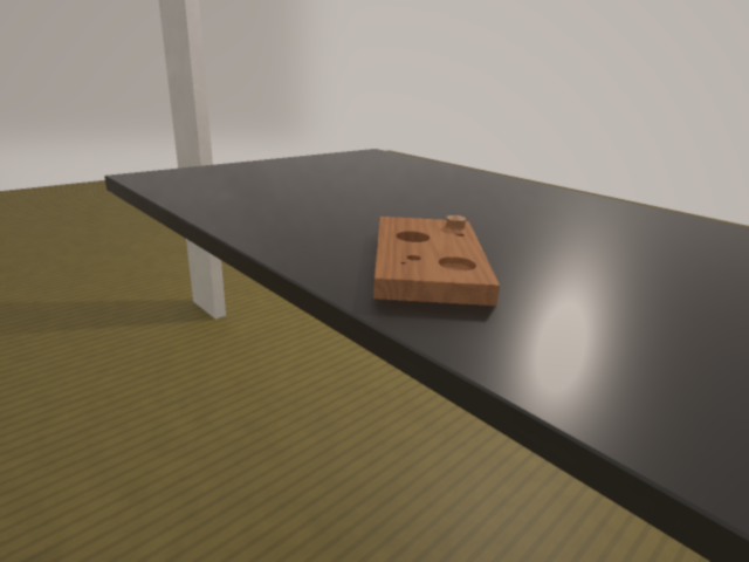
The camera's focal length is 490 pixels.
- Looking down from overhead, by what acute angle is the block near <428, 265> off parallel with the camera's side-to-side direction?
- approximately 88°
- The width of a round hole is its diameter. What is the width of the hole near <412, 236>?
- approximately 0.043 m
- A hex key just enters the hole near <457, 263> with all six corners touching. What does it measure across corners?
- approximately 0.041 m
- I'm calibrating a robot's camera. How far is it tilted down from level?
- approximately 24°
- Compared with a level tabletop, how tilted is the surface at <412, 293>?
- approximately 90°
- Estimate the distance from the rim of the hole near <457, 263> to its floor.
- approximately 0.008 m
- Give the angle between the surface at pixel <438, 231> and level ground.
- approximately 0°
